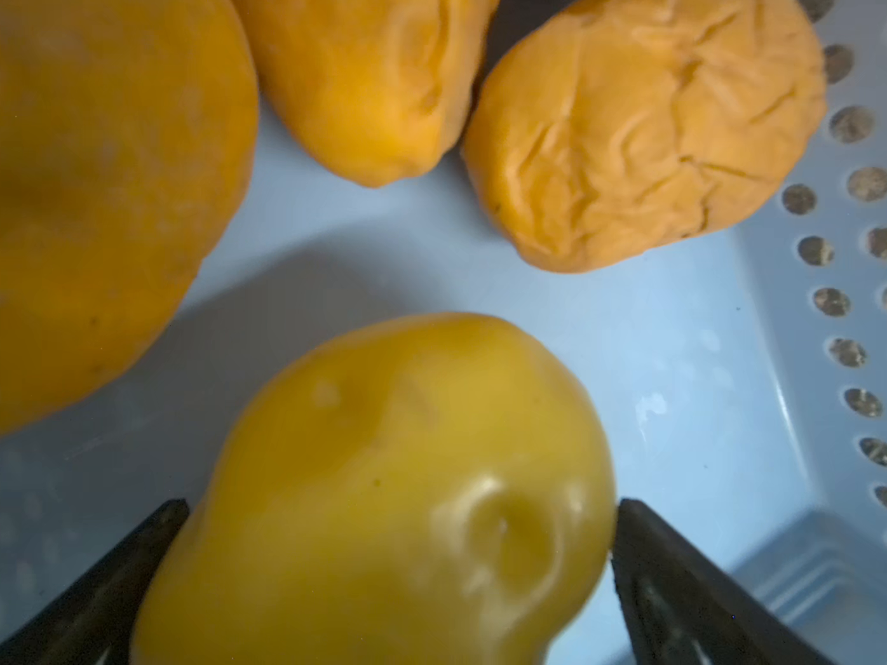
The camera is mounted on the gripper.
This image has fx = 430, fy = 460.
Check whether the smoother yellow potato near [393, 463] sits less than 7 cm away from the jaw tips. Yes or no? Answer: Yes
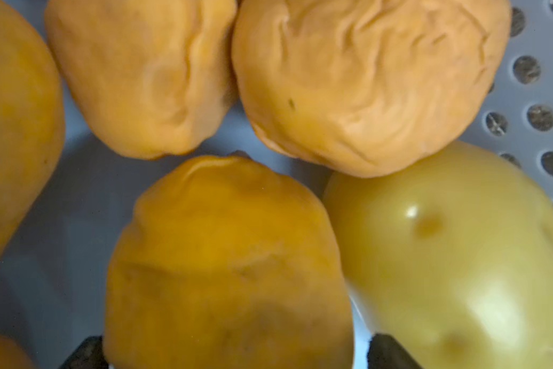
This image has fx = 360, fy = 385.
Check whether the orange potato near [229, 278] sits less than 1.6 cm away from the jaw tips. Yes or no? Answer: No
